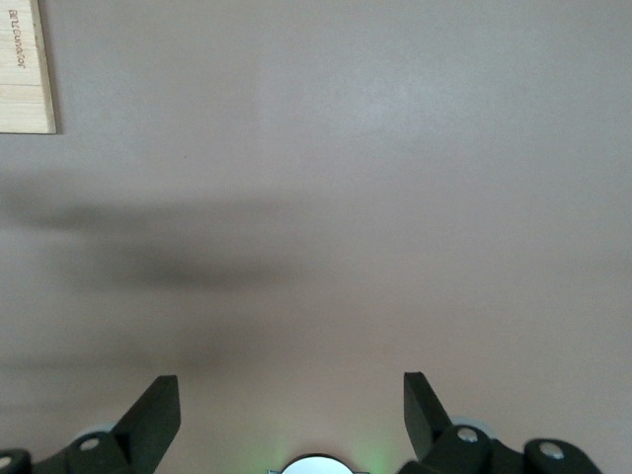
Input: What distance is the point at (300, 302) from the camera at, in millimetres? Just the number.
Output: 611
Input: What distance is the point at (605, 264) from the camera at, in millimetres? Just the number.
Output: 591
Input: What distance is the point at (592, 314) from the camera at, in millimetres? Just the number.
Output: 612
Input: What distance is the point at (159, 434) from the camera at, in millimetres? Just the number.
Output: 131
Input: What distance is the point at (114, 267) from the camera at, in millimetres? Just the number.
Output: 598
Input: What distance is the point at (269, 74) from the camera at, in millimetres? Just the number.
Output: 528
